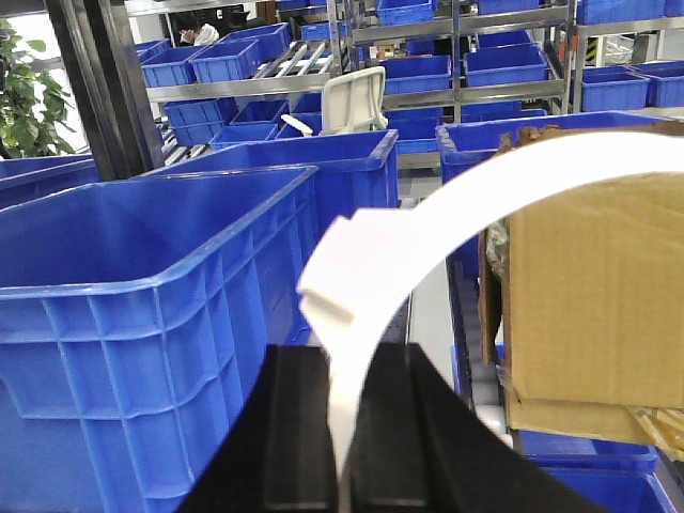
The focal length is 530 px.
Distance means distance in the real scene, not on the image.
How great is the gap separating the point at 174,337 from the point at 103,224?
1.582 feet

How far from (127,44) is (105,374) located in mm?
687

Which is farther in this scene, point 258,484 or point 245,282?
point 245,282

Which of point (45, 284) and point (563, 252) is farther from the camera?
point (45, 284)

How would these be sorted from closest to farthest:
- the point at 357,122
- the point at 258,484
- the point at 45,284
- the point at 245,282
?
the point at 258,484
the point at 245,282
the point at 45,284
the point at 357,122

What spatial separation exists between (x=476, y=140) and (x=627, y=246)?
29.55 inches

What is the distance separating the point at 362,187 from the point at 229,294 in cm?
35.8

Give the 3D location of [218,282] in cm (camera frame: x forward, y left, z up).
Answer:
(34.4, 7.8, -2.7)

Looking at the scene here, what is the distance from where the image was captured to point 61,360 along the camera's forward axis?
298 mm

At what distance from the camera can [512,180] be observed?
103 millimetres

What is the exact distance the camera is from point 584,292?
13.60 inches

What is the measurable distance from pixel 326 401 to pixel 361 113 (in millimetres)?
2541

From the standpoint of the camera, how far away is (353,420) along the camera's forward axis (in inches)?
3.51

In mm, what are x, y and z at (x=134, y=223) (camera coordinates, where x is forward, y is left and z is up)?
(723, 278, 24)

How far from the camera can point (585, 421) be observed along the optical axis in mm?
378

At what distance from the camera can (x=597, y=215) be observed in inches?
13.06

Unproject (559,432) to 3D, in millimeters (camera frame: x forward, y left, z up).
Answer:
(388, -163, -140)

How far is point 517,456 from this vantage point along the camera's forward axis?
7.8cm

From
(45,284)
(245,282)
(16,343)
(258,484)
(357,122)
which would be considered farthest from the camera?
(357,122)

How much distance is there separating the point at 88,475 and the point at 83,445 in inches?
0.91

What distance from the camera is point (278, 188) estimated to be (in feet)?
2.224

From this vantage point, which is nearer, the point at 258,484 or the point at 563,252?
the point at 258,484

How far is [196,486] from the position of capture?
0.073 m
